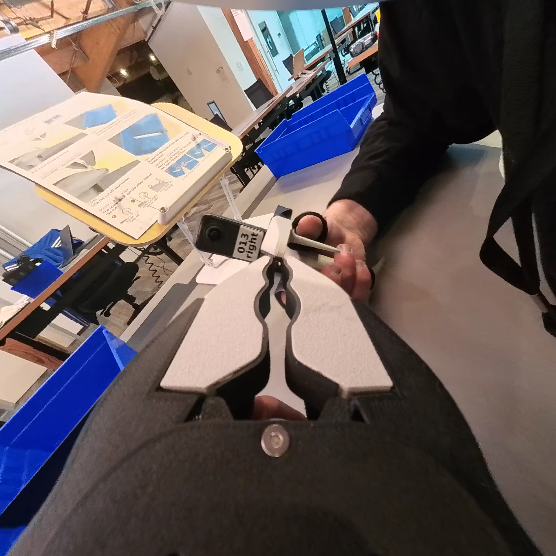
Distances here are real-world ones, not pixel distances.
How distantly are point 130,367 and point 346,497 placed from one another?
0.205ft

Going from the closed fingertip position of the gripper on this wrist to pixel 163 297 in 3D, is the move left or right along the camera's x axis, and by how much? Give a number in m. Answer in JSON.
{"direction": "left", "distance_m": 0.302}

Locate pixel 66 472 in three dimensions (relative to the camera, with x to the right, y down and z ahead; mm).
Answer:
(-43, 40, 48)

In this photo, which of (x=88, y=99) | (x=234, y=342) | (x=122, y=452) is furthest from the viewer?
(x=88, y=99)

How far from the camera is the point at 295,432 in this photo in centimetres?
5.0

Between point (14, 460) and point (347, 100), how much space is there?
3.338 feet

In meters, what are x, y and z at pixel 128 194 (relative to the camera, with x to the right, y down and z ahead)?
(-0.262, -0.146, 0.409)

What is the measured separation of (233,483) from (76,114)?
723mm

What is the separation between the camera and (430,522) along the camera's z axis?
1.54 inches

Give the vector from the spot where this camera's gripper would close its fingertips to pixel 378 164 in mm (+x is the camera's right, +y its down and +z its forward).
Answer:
(140, -147, 180)

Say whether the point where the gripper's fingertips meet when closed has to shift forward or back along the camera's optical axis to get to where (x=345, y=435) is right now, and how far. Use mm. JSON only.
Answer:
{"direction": "back", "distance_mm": 93}

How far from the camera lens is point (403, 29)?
0.742ft

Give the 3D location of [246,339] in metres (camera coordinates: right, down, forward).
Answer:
(-0.010, 0.020, 0.076)

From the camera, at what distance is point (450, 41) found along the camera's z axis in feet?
0.687

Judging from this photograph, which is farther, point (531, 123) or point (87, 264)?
point (87, 264)

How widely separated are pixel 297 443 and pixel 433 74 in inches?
13.73

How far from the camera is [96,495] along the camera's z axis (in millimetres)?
42

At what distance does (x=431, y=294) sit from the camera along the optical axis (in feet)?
0.795

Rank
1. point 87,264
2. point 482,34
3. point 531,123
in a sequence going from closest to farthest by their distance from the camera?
1. point 531,123
2. point 482,34
3. point 87,264

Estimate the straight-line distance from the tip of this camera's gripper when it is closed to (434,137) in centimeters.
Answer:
33.4

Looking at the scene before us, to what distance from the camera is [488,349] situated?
0.618 ft

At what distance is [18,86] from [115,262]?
3378 millimetres

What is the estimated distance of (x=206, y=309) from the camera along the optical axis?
0.291 feet

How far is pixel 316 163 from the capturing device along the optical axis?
0.654m

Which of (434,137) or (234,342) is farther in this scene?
(434,137)

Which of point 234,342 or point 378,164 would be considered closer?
point 234,342

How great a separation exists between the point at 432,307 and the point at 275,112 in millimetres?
3101
